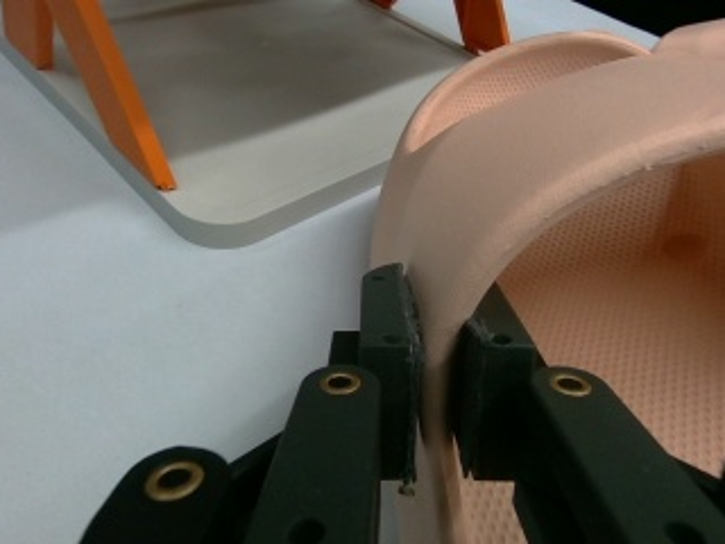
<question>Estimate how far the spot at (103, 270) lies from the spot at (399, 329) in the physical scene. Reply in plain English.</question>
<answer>distance from the spot at (399, 329) to the spot at (103, 270) is roughly 0.132 metres</answer>
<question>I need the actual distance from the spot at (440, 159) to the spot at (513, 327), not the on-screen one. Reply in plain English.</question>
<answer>The spot at (513, 327) lies at a distance from the spot at (440, 159) of about 0.046 metres.</answer>
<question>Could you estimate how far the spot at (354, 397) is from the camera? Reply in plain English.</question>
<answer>From where the picture was taken, the spot at (354, 397) is about 0.067 metres away.</answer>
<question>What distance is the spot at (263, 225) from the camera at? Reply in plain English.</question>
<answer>From the lens, the spot at (263, 225) is about 0.189 metres away.</answer>
